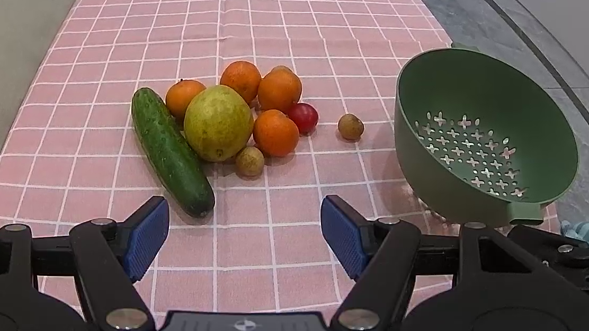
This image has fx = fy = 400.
Question: Moving from the cucumber to the oranges, does the horizontal pixel coordinate increase?
Answer: Yes.

Question: If the gripper were lined up over the small tomato at x=304, y=117 but meant to reach the cucumber, which way should it shift in the image, left or right?
Answer: Left.

